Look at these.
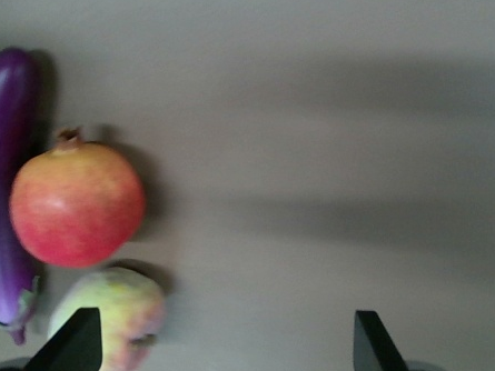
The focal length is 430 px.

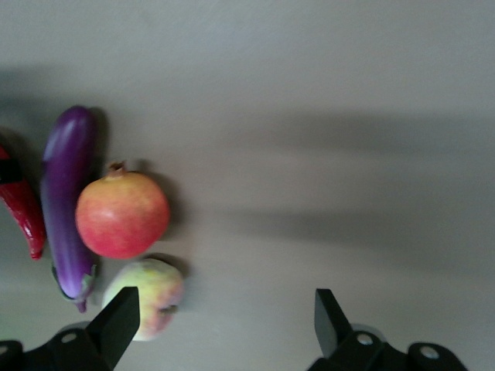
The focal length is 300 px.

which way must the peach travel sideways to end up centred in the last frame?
right
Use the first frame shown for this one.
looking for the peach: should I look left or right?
left
